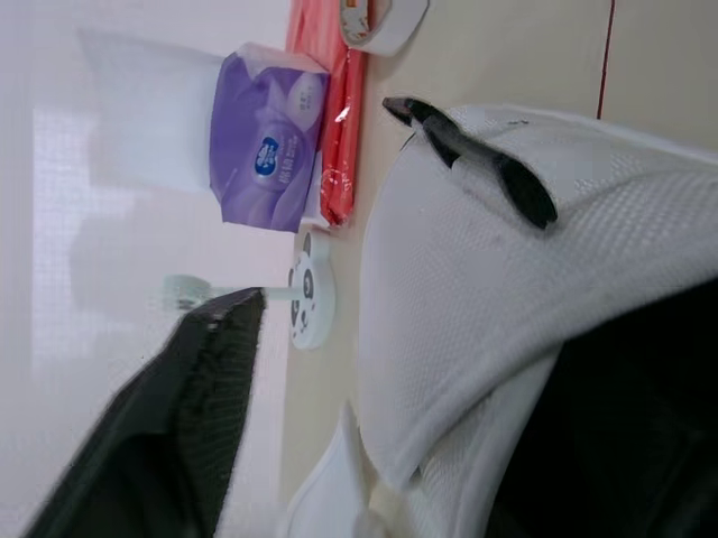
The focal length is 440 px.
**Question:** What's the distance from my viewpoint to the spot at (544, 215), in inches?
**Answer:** Roughly 2.9 in from the viewpoint.

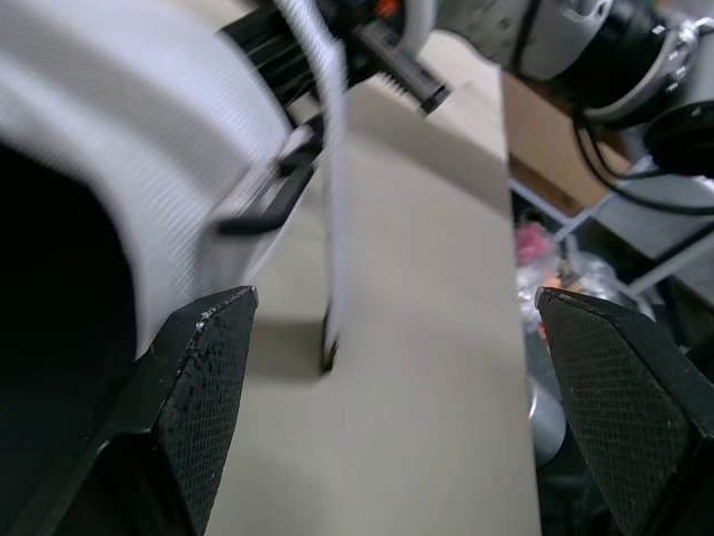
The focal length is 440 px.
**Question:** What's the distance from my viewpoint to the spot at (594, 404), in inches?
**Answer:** Roughly 3.1 in from the viewpoint.

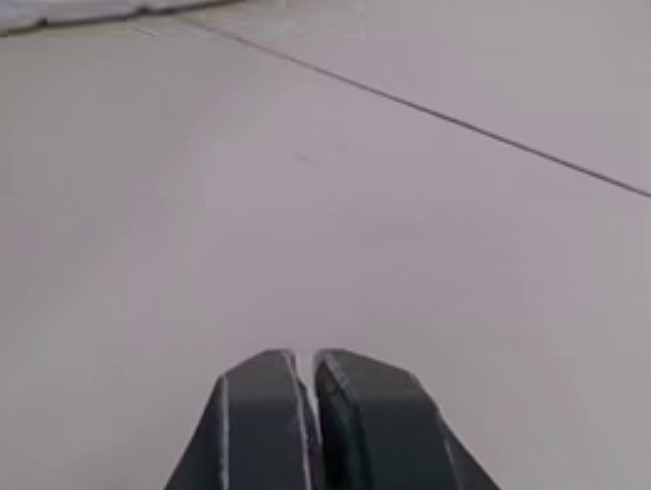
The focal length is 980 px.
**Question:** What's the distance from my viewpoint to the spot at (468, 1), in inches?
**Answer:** Roughly 13.9 in from the viewpoint.

